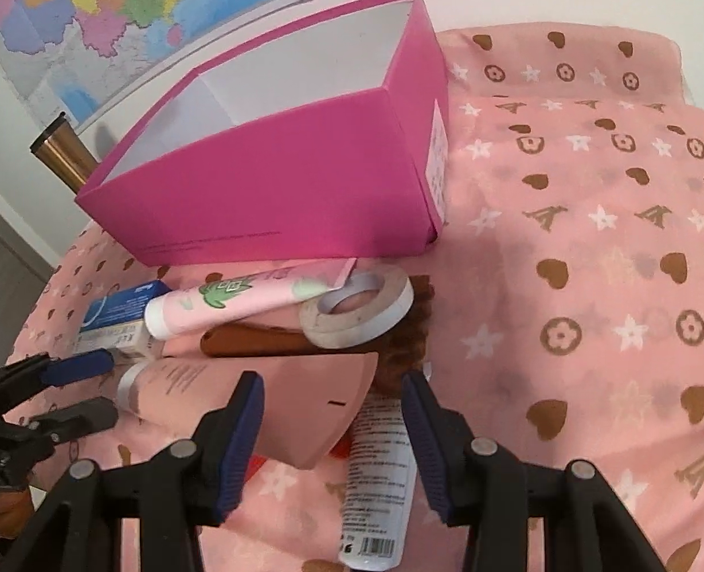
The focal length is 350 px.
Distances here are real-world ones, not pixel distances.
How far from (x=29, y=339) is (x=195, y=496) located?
512 mm

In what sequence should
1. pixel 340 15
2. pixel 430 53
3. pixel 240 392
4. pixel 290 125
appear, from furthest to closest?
pixel 340 15 → pixel 430 53 → pixel 290 125 → pixel 240 392

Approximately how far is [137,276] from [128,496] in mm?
311

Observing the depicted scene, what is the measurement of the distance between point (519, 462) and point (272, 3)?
0.450 meters

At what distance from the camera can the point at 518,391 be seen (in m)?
0.135

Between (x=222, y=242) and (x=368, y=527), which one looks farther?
(x=222, y=242)

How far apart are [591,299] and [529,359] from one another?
4.7 cm

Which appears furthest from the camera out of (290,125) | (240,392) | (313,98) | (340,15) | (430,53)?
(313,98)

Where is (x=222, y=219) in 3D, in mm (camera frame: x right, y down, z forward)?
(-83, -44, 214)

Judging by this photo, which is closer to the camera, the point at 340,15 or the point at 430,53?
the point at 430,53

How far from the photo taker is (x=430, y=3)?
0.270 m

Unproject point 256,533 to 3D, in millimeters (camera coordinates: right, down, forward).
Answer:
(-43, 117, 132)

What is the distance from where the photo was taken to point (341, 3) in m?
0.291

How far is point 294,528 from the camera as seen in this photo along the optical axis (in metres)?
0.129

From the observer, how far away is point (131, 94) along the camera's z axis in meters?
0.434

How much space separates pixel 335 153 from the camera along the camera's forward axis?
0.497ft

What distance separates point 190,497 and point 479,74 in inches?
15.36

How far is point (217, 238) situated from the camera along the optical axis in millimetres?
236

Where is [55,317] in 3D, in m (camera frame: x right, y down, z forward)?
(-0.390, 0.040, 0.342)

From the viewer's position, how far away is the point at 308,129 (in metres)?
0.141

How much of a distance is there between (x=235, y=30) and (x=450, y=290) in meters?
0.402

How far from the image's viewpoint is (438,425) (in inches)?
3.43

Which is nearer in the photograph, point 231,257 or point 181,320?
point 181,320
